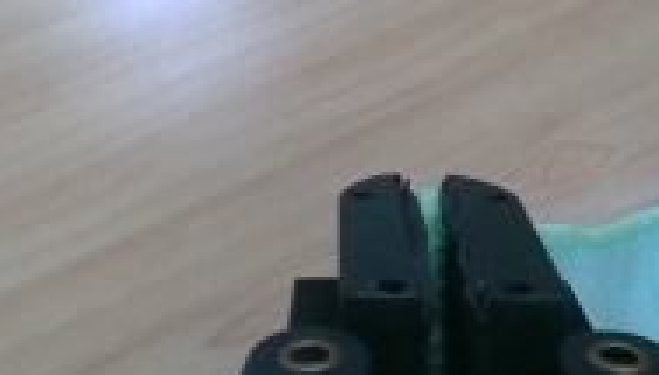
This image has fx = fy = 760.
Could you tell me how far apart the spot at pixel x=5, y=134 and the spot at pixel x=303, y=366 really are?
A) 225mm B) 152mm C) 332mm D) 491mm
=> A
Estimate how far from the lens the spot at pixel x=355, y=212 is.
A) 104mm B) 55mm C) 195mm D) 30mm
=> A
depth from camera for the spot at pixel x=64, y=173
A) 128mm B) 259mm
=> B
Would you say the spot at pixel x=376, y=275 is behind the spot at pixel x=5, y=134, depth-wise, from the camera's view?
A) Yes B) No
=> B
I'd like to know the distance between the spot at pixel x=355, y=212 and the spot at pixel x=78, y=68.
A) 104mm B) 212mm C) 149mm D) 303mm
=> B
Less than 670mm between the lens and the spot at pixel x=296, y=36?
A) Yes B) No
=> A
As seen in the photo, which lies farther from the camera: the spot at pixel x=303, y=366 or the spot at pixel x=78, y=68?
A) the spot at pixel x=303, y=366 B) the spot at pixel x=78, y=68
=> B
